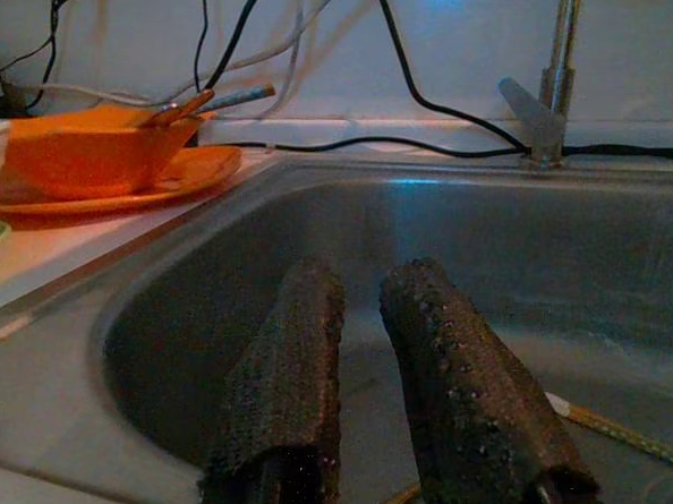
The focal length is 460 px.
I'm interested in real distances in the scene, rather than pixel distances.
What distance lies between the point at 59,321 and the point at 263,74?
39.4 cm

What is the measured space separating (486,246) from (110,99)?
0.498 metres

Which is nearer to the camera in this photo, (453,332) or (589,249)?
(453,332)

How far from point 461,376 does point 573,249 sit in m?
0.390

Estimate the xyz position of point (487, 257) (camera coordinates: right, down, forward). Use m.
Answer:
(0.142, 0.005, 0.426)

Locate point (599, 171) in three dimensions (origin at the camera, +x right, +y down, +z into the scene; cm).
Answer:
(23.5, -7.2, 40.1)

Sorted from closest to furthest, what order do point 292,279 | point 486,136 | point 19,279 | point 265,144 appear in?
point 292,279 → point 19,279 → point 486,136 → point 265,144

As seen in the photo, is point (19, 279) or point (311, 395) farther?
point (19, 279)

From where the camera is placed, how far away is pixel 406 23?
0.450m

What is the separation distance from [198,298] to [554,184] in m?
0.312

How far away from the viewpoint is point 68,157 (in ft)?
1.061

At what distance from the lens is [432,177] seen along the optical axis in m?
0.421

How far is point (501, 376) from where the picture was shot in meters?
0.064

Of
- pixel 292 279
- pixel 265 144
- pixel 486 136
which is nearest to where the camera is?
pixel 292 279

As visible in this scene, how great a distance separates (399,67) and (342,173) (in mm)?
137

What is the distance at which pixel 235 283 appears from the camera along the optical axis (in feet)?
1.046

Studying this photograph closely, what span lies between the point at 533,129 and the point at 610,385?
0.238 meters

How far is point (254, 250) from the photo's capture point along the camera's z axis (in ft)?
1.136

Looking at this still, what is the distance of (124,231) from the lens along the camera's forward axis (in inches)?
12.00

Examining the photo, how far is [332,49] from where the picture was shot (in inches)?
18.89

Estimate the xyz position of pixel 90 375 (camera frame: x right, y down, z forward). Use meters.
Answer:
(-0.089, 0.045, 0.163)

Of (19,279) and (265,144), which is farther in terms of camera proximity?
(265,144)

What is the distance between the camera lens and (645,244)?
0.382 m
